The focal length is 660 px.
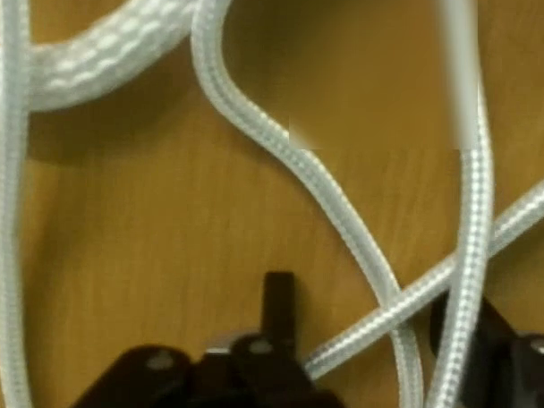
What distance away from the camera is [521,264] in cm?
17.0

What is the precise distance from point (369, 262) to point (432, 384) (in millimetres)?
37

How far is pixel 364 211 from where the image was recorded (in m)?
0.163

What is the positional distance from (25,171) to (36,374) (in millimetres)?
58

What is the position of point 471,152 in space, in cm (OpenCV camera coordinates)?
(4.7, -1.2, 15.8)

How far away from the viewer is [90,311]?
170 mm

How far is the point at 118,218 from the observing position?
0.531 feet

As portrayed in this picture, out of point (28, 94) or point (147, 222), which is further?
point (147, 222)

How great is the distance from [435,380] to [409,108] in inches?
2.75

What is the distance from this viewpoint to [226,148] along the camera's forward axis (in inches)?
6.16

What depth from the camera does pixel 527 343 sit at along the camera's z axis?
130mm

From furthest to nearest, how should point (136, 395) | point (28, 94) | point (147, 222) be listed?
point (147, 222) → point (28, 94) → point (136, 395)

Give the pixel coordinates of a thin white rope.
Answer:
[477,196]

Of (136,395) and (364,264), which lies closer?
(136,395)

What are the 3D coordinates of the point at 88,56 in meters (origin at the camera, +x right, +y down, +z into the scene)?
(-0.038, -0.031, 0.137)

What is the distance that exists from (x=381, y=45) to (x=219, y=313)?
78mm

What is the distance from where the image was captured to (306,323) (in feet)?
0.568

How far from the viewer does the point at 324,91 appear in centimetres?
15.3
